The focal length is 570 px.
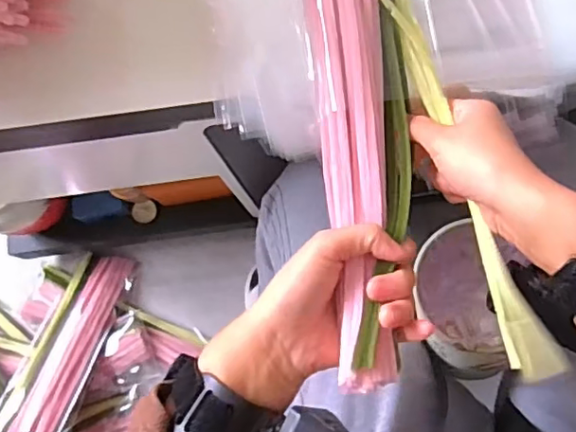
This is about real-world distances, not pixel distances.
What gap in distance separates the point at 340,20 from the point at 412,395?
303mm

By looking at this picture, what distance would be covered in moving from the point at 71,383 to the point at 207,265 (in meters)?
0.252

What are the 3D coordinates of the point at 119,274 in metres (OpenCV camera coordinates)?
(-0.259, 0.089, 0.941)

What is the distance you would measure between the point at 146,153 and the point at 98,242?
167mm

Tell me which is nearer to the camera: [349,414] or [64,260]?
[349,414]

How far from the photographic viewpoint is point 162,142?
39.21 inches

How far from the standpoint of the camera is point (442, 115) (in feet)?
1.222

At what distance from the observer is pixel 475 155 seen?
32.3 cm

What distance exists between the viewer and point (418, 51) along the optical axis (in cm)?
38.5

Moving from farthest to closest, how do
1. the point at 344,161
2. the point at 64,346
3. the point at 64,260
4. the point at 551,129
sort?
the point at 64,260 > the point at 64,346 > the point at 551,129 > the point at 344,161

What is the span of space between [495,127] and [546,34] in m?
0.109

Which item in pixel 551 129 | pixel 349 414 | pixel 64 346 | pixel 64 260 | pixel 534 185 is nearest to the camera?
pixel 534 185

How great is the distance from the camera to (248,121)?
1.333 feet

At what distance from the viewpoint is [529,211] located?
0.994 ft

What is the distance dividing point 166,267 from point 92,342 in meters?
0.152

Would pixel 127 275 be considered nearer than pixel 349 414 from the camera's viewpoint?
No

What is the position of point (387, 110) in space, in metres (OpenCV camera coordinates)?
(0.067, -0.071, 0.376)

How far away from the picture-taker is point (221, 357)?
328 mm

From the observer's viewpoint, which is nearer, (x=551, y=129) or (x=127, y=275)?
(x=551, y=129)

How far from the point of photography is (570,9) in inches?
15.08

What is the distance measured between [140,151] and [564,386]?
0.765 metres

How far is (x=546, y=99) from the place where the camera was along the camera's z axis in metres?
0.395

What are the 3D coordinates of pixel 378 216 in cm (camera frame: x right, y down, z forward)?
(5.6, 0.0, 34.7)
